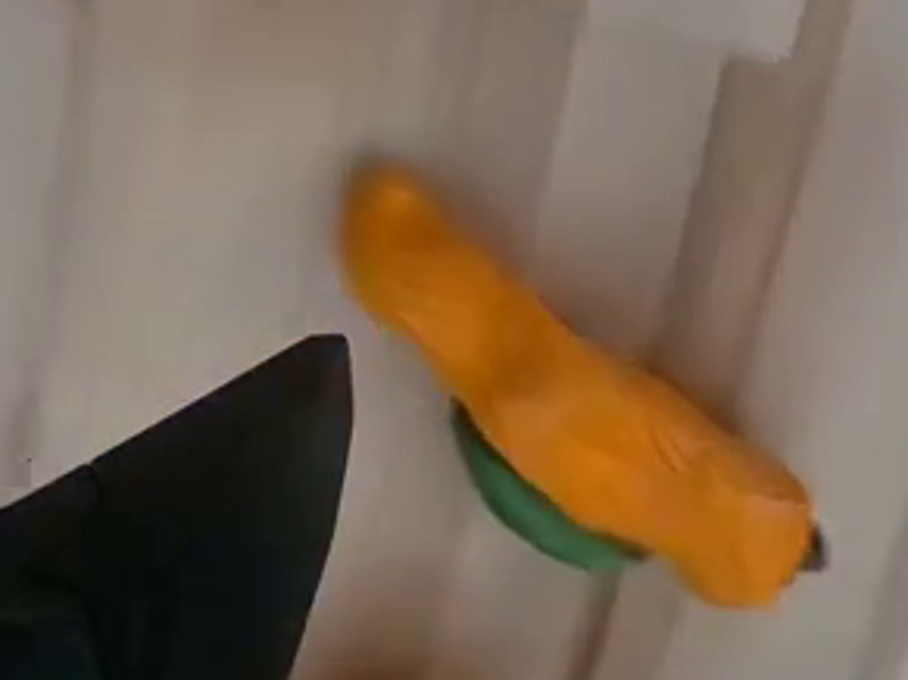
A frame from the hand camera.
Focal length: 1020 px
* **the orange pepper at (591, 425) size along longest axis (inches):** 4.6
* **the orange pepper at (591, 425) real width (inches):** 1.1
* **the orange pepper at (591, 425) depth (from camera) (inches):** 7.6
